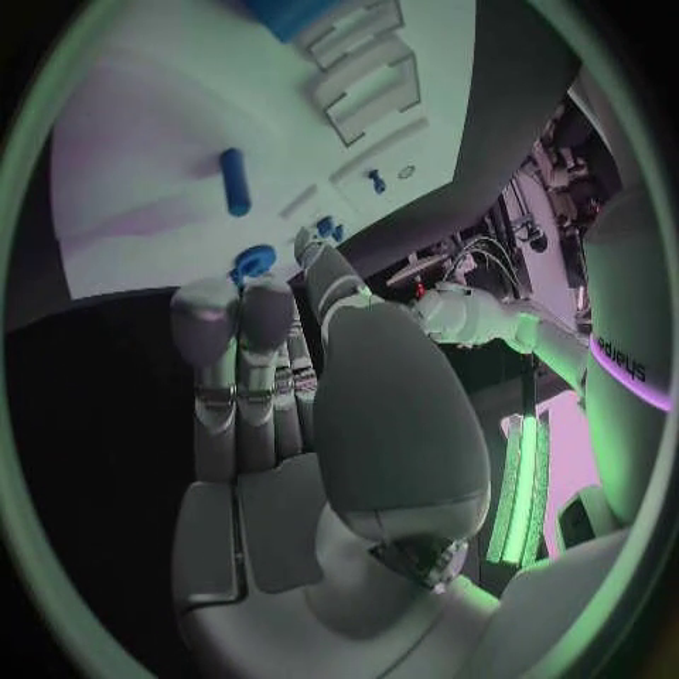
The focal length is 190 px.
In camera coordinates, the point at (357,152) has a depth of 5.9 inches.
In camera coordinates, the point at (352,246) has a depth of 15.6 inches.
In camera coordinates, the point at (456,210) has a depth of 15.0 inches.
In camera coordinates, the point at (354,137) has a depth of 4.5 inches.
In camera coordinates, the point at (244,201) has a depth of 3.8 inches.
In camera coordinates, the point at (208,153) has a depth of 3.6 inches.
